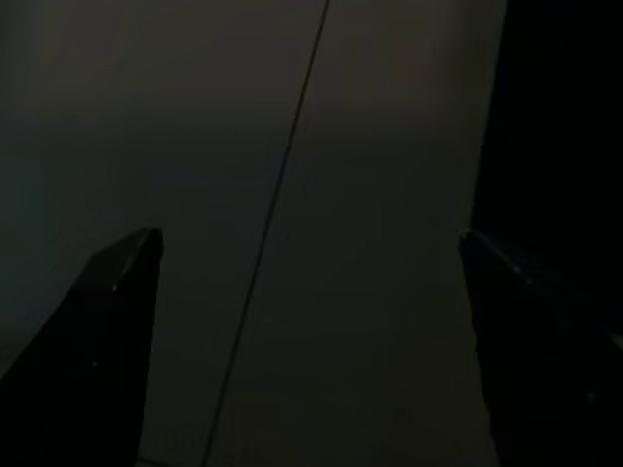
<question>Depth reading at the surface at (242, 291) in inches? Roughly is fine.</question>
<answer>29</answer>
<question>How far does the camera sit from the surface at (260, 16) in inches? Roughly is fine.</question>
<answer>32</answer>
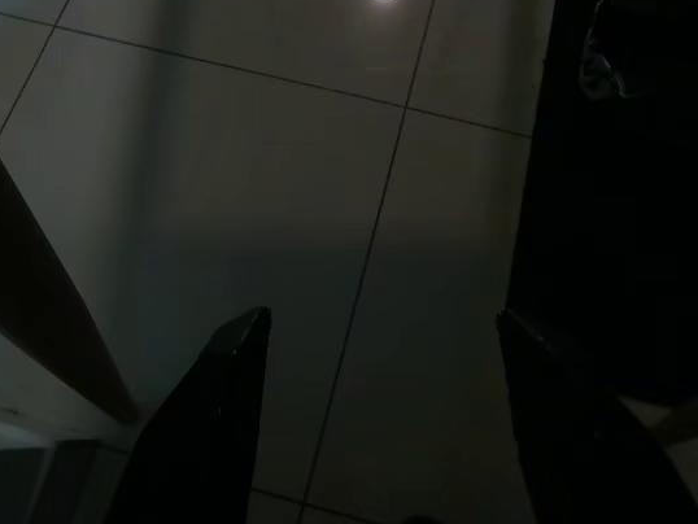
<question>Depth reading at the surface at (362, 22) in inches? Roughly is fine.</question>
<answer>36</answer>
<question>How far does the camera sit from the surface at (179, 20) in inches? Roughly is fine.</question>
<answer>36</answer>
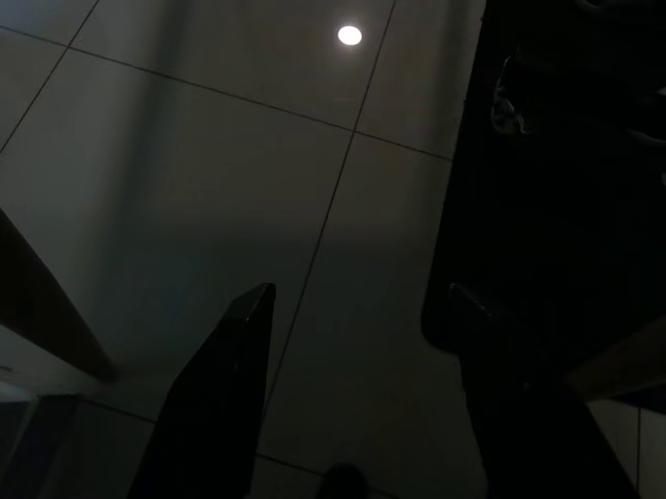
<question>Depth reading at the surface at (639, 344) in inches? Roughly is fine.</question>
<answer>15</answer>
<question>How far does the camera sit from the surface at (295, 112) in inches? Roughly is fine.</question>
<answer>34</answer>
